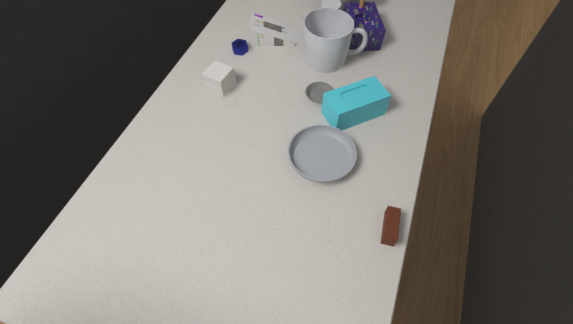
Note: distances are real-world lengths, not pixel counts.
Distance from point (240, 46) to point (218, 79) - 155 mm
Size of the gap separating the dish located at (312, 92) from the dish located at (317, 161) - 63 mm
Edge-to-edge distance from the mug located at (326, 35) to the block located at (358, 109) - 81 mm
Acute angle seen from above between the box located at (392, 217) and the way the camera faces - 14°
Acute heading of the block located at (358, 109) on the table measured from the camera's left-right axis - 25°
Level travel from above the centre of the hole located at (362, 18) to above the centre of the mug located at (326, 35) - 106 mm
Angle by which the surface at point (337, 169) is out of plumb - 90°
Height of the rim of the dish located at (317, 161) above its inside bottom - 16 mm
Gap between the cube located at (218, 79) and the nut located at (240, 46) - 72 mm
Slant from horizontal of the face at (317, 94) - 0°
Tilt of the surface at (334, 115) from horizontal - 90°
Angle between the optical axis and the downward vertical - 34°
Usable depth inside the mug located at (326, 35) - 85 mm
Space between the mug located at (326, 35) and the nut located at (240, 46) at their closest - 120 mm
